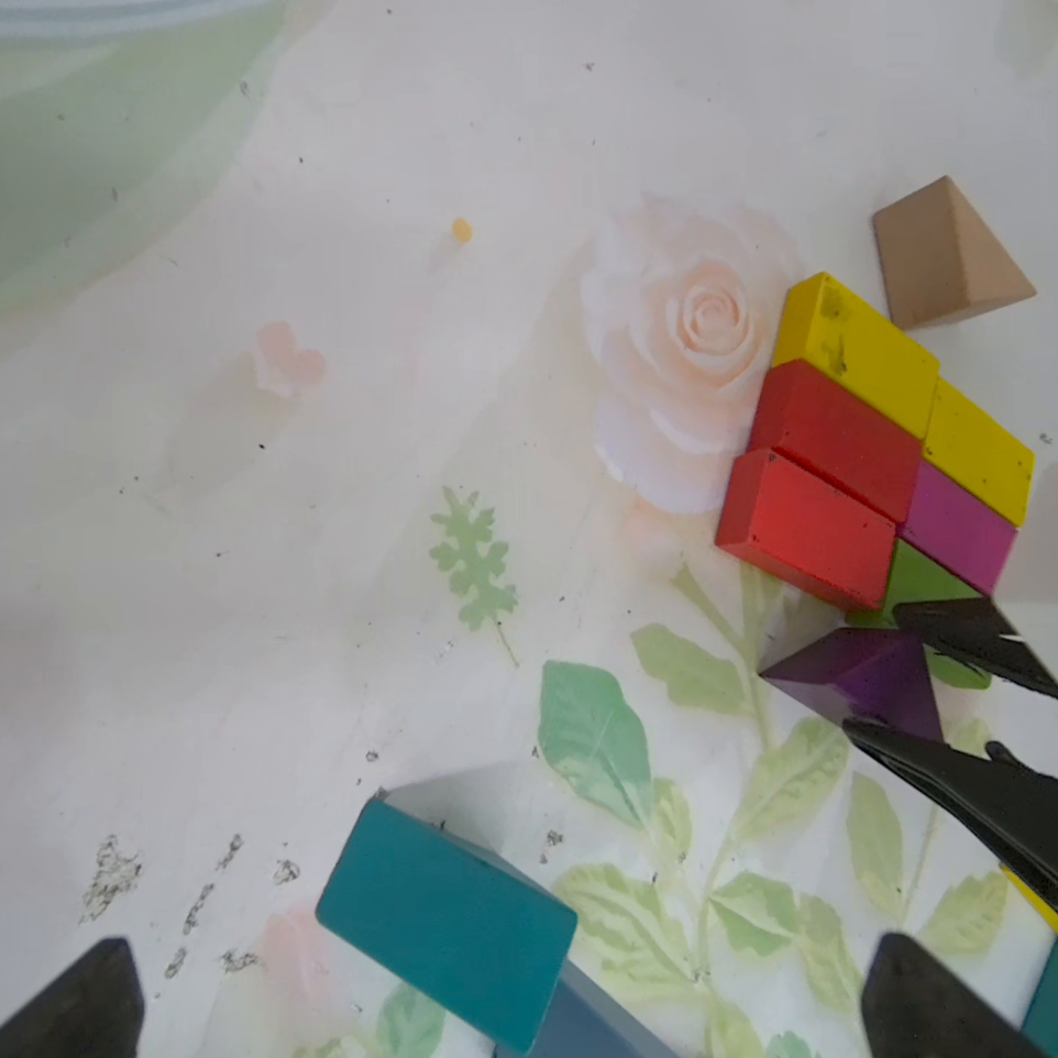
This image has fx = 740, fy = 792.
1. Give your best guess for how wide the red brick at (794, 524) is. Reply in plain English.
The real-world width of the red brick at (794, 524) is close to 3.3 cm.
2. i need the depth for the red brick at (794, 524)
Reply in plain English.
The distance from the camera to the red brick at (794, 524) is 22.9 cm.
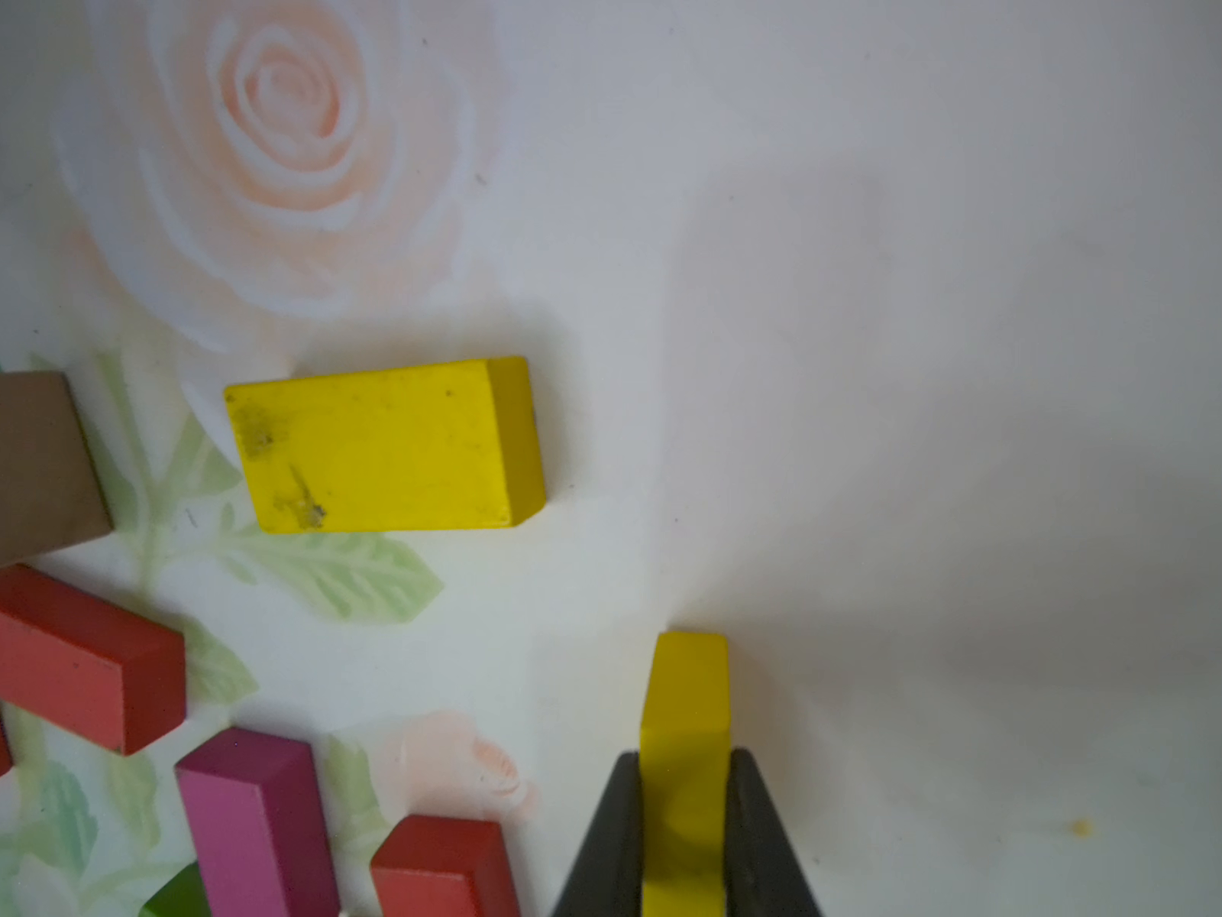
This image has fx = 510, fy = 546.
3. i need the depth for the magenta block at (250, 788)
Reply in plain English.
The distance from the camera to the magenta block at (250, 788) is 13.6 cm.
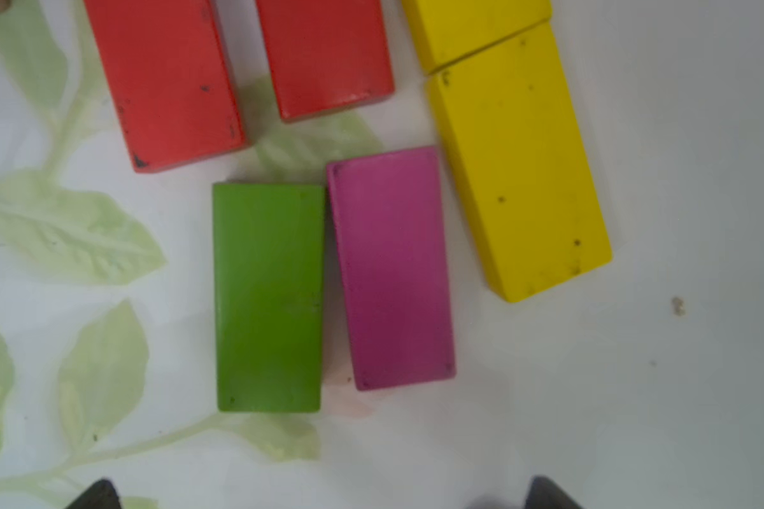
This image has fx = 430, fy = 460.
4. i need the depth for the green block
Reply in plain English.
The distance from the camera to the green block is 11.1 cm.
